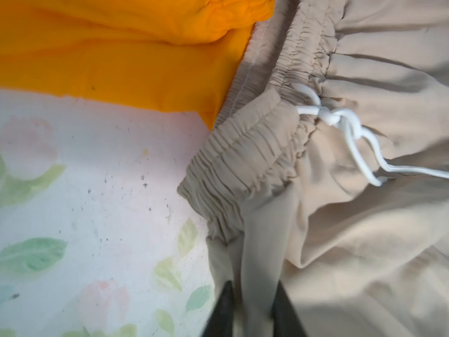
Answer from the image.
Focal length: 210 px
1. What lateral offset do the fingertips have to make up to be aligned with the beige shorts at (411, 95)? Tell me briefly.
Something like 14.0 centimetres to the right.
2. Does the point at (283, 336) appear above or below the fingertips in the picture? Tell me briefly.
The point at (283, 336) appears below the fingertips in the picture.
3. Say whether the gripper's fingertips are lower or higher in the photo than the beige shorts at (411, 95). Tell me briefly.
The gripper's fingertips are lower in the photo.
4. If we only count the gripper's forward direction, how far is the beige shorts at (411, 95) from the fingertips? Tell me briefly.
Around 12.3 centimetres to go.
